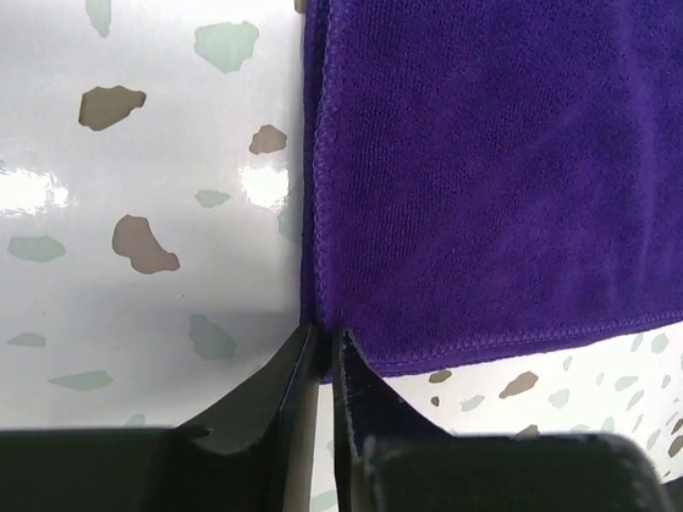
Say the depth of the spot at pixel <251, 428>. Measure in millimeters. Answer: 74 mm.
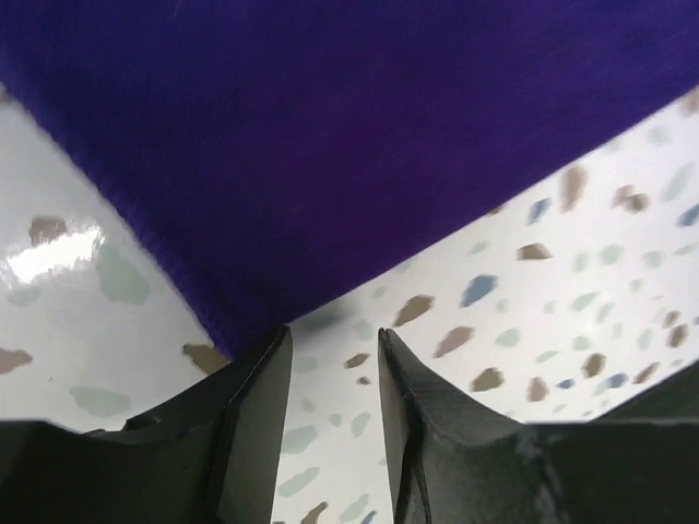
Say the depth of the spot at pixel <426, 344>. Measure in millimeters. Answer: 189 mm.
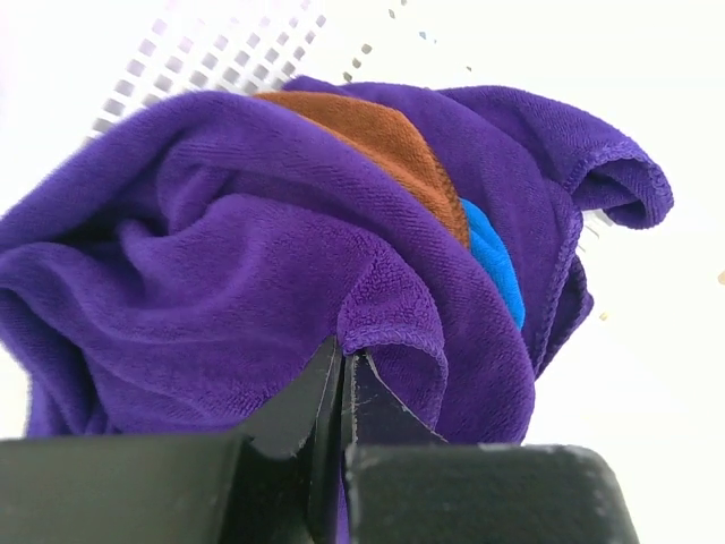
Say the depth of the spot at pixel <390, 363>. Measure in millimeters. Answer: 141 mm.
